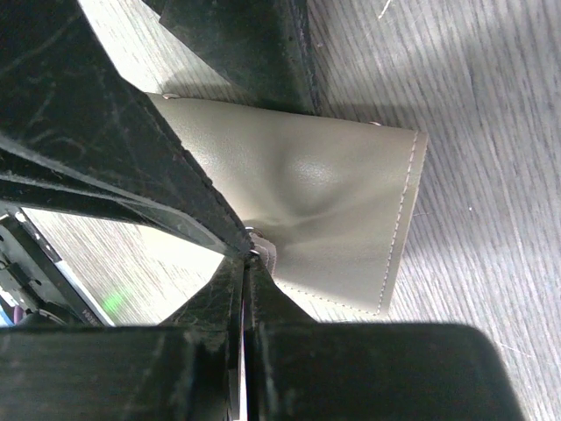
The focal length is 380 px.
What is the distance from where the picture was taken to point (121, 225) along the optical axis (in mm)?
205

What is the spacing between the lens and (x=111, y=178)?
0.06m

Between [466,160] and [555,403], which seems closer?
[466,160]

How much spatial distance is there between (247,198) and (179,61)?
59 mm

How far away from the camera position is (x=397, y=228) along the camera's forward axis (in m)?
0.12

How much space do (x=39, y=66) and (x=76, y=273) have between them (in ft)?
0.81

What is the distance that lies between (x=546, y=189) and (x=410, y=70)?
0.186 feet

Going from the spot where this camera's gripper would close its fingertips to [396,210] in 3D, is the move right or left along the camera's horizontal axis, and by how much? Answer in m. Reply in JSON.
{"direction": "right", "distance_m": 0.050}

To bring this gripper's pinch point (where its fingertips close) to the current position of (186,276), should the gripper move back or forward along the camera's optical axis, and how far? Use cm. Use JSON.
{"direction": "forward", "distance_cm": 6.2}

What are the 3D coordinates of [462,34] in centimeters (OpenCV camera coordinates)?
(5.0, -4.9, 10.9)

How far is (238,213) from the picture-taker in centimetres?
13.6

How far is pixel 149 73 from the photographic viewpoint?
147mm

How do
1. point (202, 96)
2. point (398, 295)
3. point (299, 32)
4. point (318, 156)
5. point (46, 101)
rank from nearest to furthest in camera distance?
point (46, 101) → point (299, 32) → point (318, 156) → point (202, 96) → point (398, 295)

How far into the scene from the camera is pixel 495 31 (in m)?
0.11

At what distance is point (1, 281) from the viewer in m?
0.27

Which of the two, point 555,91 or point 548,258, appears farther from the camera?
point 548,258

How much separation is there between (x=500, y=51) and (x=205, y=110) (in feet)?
0.30

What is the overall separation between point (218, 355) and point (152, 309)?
0.712 ft

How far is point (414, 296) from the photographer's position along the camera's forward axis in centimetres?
16.3

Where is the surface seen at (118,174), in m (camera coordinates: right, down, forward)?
(-0.026, -0.006, 0.059)

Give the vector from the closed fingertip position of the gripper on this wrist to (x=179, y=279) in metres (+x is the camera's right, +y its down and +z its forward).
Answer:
(-0.044, 0.020, 0.066)

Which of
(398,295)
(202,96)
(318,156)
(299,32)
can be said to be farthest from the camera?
(398,295)

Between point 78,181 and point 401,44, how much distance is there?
0.317ft

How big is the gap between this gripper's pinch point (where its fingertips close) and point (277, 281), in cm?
1.5

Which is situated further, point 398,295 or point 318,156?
point 398,295

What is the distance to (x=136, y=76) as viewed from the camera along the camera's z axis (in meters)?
0.15

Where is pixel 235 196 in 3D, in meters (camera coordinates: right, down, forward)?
(-0.016, -0.005, 0.134)
